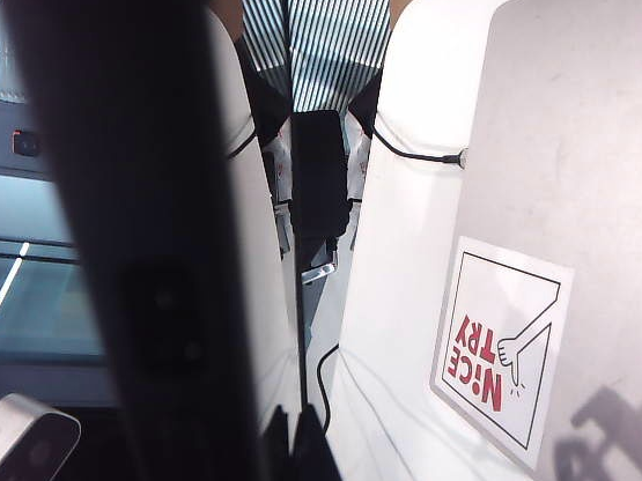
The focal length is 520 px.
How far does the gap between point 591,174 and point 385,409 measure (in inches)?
10.34

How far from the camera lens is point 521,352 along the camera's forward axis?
248mm

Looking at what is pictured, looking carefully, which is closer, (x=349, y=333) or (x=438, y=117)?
(x=438, y=117)

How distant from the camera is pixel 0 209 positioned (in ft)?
9.278

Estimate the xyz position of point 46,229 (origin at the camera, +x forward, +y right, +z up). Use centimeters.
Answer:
(292.8, -150.8, 6.2)

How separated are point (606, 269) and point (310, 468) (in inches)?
6.72

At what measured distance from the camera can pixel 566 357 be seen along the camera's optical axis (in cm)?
22.2

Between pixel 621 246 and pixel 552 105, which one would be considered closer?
pixel 621 246

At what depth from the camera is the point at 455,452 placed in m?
0.310

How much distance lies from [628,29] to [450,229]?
17.2cm

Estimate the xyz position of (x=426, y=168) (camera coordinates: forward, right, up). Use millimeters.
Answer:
(398, 80, 55)

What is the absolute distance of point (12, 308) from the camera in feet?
10.009

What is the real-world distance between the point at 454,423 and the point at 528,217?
0.445 feet

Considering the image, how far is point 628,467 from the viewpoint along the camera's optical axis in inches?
7.43

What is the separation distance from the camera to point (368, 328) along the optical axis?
46.8 cm

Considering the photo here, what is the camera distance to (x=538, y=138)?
0.251 meters

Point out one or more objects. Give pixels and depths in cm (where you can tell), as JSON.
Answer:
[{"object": "dark band", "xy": [125, 180]}, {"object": "closed silver Dell laptop", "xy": [598, 123], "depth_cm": 21.6}]

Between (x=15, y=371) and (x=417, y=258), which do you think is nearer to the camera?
(x=417, y=258)
